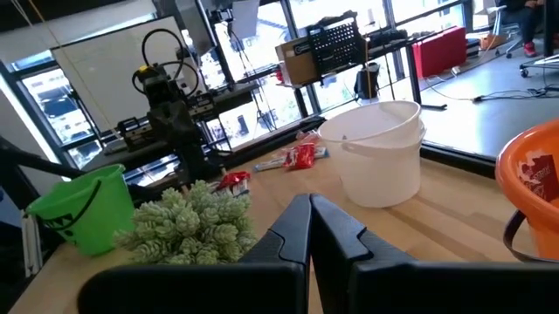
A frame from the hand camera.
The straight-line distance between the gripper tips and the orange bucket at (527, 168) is seven inches.
